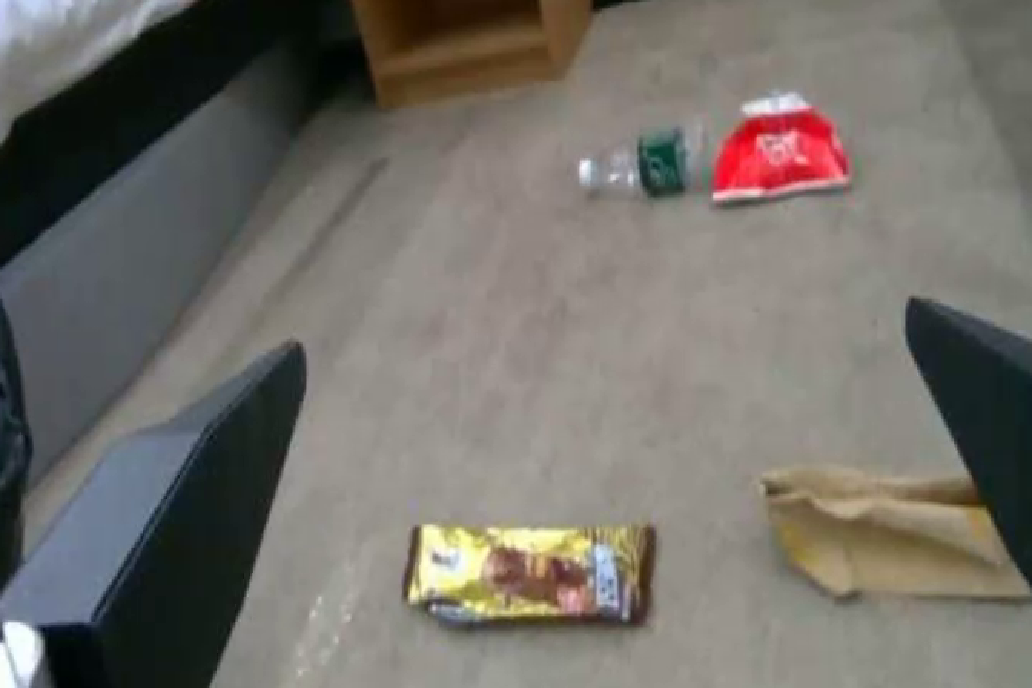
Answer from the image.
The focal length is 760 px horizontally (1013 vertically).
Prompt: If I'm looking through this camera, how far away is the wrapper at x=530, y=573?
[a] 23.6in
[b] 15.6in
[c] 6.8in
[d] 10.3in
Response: [a] 23.6in

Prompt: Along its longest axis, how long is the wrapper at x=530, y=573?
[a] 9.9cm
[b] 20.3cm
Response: [b] 20.3cm

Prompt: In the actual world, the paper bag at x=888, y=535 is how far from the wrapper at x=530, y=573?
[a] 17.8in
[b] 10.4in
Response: [b] 10.4in

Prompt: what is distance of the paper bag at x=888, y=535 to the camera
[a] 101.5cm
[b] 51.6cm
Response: [b] 51.6cm

